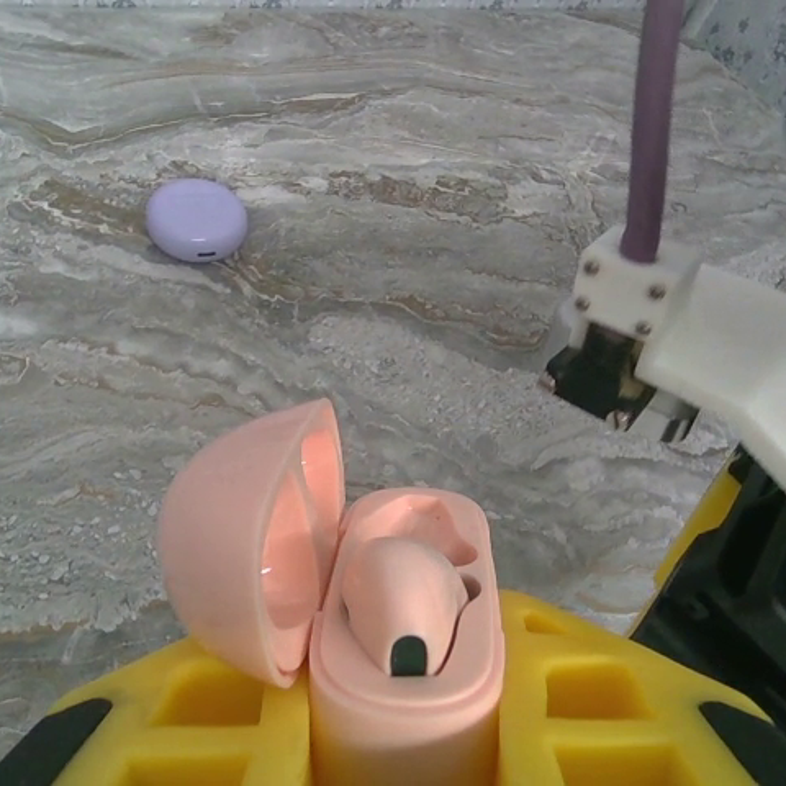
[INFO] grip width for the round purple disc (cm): 4.8
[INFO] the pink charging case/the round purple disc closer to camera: pink charging case
